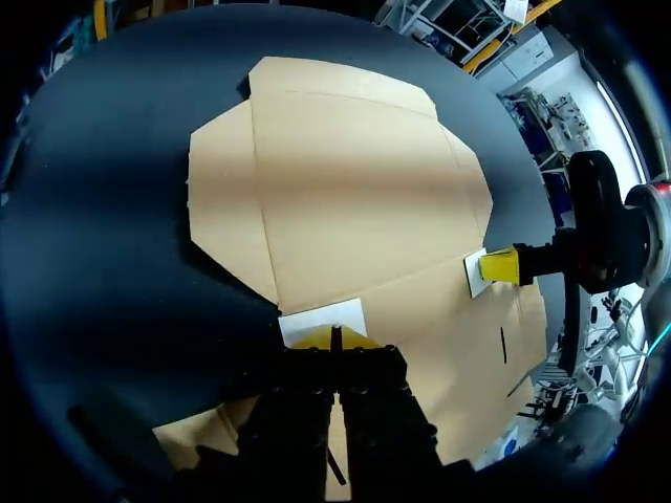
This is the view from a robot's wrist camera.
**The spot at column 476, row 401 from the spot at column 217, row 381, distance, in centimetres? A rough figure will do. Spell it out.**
Twenty-one centimetres.

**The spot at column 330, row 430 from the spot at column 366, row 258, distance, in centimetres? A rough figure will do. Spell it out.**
Ten centimetres.

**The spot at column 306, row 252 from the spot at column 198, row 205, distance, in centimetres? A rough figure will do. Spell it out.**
Six centimetres.

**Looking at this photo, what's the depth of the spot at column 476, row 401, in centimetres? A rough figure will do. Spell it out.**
Fourteen centimetres.

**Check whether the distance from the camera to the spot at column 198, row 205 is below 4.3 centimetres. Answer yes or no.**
No.

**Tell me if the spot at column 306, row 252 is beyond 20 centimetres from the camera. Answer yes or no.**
No.

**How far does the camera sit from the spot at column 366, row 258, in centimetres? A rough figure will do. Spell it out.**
Twelve centimetres.

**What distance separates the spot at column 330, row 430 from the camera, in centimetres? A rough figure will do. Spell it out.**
Nine centimetres.

